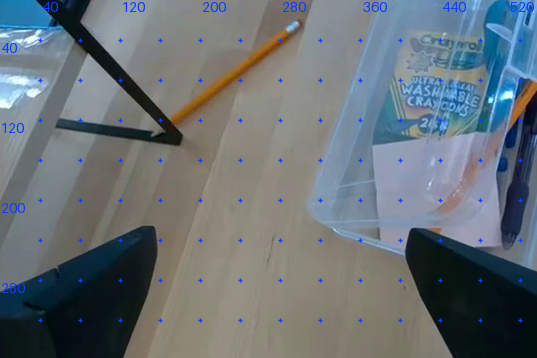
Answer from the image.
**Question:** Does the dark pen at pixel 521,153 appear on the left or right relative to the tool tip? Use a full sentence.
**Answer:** Compared with the jaws, the dark pen at pixel 521,153 is off to the right.

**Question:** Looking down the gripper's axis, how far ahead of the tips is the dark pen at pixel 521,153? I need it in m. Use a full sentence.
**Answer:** In the pointing direction, the distance still to close between the jaws and the dark pen at pixel 521,153 is 0.144 m.

